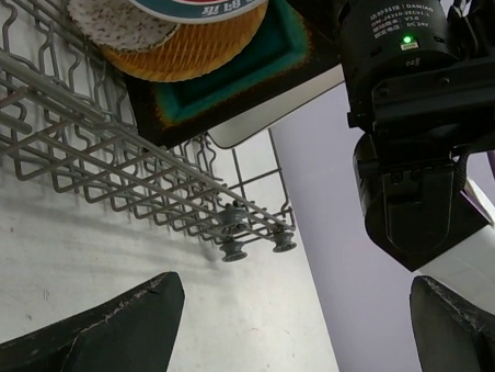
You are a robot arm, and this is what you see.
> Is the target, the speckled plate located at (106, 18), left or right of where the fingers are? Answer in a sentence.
With the gripper as reference, the speckled plate located at (106, 18) sits to the left.
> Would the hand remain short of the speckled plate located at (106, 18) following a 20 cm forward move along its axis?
Yep
